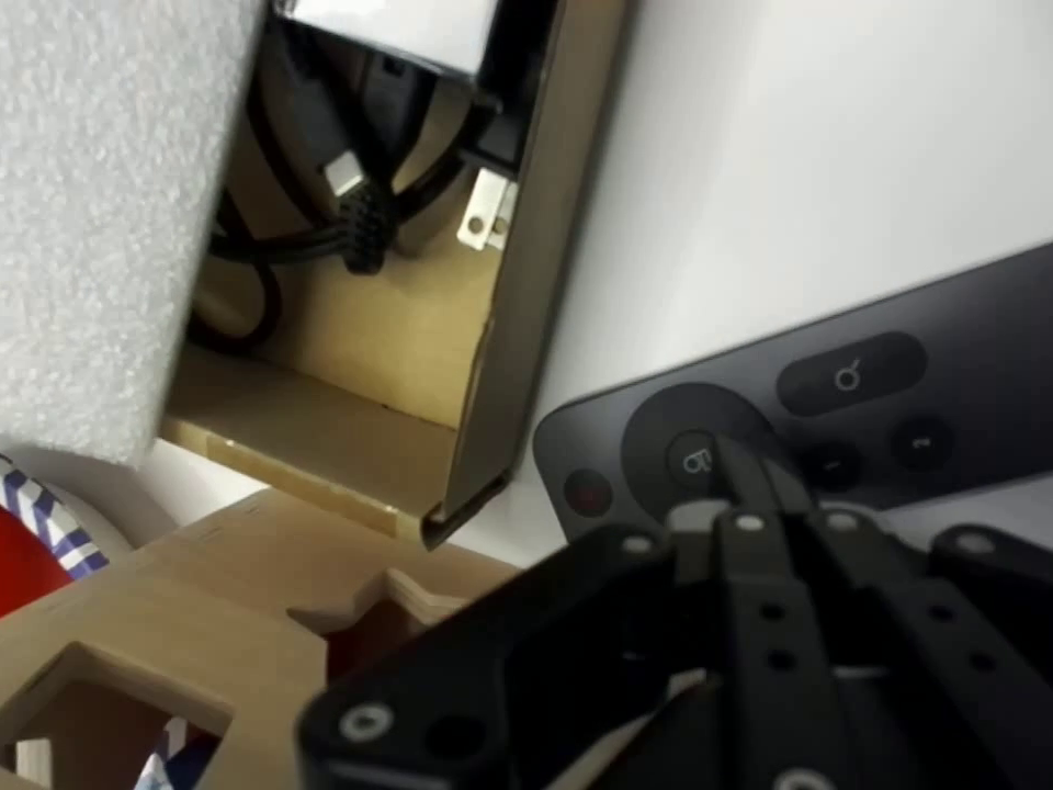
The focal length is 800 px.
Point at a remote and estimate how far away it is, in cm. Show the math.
Position in the image: (1021, 374)
Edge pixels: (827, 318), (889, 509)
Span in pixels = √((889 - 827)² + (509 - 318)²) = 201 px
Physical span ≈ 4.7 cm
Depth = focal length · physical span / span in pixels = 800 · 4.7 / 201 = 18.7 cm
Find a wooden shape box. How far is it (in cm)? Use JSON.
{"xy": [251, 616], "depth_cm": 18.2}
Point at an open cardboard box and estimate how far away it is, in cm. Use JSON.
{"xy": [539, 252], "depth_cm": 18.0}
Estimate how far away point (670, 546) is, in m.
0.12
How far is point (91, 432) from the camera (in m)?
0.18
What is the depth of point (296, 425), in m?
0.20
